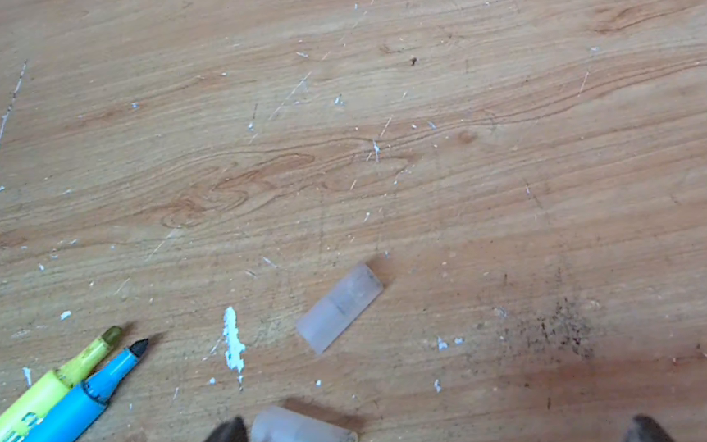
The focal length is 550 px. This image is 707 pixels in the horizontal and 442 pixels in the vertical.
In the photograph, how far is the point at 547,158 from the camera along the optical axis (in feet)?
0.806

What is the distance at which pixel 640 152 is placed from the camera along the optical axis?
0.757ft

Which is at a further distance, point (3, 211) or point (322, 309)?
point (3, 211)

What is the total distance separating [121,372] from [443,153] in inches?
6.41

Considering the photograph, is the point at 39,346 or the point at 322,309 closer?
the point at 322,309

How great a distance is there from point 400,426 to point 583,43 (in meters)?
0.197

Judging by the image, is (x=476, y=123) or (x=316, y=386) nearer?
(x=316, y=386)

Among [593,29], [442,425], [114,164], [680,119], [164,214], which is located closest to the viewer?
[442,425]

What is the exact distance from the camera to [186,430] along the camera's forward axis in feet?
0.797

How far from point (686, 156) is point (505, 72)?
0.098m

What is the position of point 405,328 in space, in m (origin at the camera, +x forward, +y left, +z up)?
(0.231, -0.023, -0.039)

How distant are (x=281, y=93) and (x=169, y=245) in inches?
3.85

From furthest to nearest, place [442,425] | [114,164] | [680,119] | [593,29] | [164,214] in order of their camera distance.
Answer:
[114,164]
[164,214]
[593,29]
[680,119]
[442,425]

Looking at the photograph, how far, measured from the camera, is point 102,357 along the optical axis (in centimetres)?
26.5

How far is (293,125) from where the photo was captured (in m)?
0.308

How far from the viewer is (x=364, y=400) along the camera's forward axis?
0.733ft

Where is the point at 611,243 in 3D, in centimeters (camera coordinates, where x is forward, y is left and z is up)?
(21.7, -10.6, -0.8)

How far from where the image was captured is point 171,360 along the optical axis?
26.1 centimetres

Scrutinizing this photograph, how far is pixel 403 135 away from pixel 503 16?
0.093 meters

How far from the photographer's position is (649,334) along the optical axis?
19.7 centimetres

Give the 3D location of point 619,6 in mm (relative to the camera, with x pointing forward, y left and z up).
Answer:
(274, -147, 110)

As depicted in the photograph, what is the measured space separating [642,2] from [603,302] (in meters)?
0.166

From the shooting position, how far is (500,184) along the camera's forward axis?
0.813 ft
